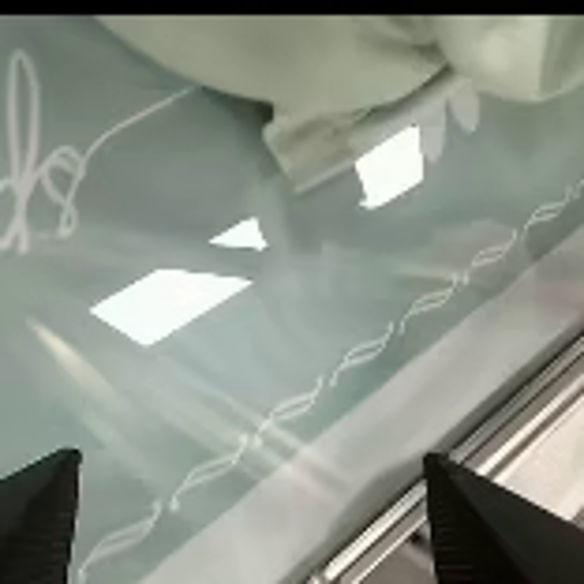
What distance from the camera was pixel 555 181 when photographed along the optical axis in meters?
0.387

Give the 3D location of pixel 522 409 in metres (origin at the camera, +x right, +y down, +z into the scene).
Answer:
(0.107, 0.055, 0.420)

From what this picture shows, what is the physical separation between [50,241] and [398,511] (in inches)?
8.07

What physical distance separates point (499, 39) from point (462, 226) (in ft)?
0.241

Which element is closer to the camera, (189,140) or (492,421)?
(189,140)

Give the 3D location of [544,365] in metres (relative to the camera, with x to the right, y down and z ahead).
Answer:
(0.120, 0.035, 0.431)

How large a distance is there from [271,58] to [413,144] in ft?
0.248

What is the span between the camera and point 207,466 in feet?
0.953

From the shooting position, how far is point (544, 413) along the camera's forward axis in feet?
1.397

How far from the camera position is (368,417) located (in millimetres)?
344

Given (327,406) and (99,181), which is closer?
(99,181)

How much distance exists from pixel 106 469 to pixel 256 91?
11.8 cm

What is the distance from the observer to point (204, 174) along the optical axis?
0.255 meters

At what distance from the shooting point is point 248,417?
0.976ft

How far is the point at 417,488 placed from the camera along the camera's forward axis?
37.6 cm

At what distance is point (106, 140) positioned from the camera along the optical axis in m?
0.231

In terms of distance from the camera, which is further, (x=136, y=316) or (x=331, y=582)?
(x=331, y=582)

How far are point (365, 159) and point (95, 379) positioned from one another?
0.114m

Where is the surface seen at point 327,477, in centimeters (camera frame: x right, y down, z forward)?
(1.3, 7.0, 33.7)

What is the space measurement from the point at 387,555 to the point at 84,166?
217 millimetres

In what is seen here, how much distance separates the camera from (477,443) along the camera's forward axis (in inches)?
15.94
